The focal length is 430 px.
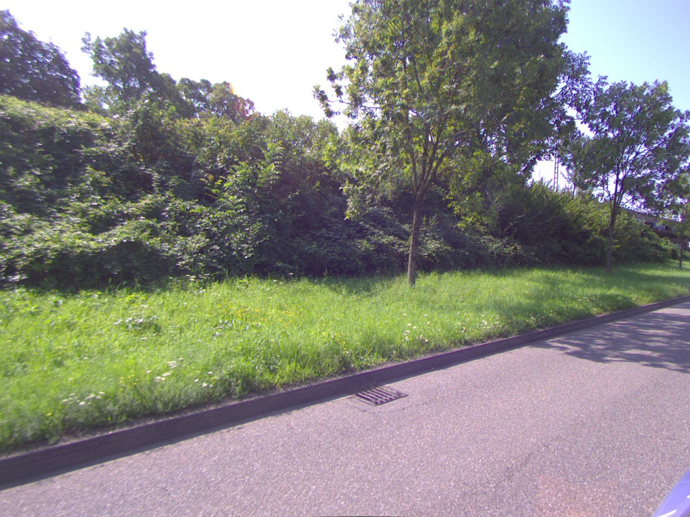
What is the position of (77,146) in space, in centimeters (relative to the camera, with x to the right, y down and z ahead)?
(-804, -324, 1320)

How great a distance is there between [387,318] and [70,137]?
1154 centimetres

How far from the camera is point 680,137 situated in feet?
59.1

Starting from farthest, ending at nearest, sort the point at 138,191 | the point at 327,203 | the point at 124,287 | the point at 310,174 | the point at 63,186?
the point at 310,174
the point at 327,203
the point at 138,191
the point at 63,186
the point at 124,287

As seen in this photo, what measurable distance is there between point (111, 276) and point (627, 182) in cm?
1934

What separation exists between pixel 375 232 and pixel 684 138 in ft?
48.8

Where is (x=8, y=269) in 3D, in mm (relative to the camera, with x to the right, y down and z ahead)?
(-6243, 183, 8218)

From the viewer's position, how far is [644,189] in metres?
20.2

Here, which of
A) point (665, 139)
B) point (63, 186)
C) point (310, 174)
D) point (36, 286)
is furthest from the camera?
point (665, 139)

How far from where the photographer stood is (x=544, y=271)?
19051 millimetres

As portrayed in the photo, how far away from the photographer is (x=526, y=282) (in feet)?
46.7

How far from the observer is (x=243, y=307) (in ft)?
24.0

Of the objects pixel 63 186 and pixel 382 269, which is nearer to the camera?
pixel 63 186

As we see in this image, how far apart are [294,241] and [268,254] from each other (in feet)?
4.25

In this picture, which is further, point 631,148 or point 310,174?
point 631,148

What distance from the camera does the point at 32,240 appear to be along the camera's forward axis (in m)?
8.16

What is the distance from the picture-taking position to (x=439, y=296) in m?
10.4

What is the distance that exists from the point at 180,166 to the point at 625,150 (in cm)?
2036

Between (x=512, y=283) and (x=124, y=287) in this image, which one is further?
(x=512, y=283)

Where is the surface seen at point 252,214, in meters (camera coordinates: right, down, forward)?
(-2.64, -1.22, 12.37)

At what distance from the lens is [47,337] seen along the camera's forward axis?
5508mm

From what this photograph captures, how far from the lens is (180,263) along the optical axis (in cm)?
953

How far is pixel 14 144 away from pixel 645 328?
51.8 ft
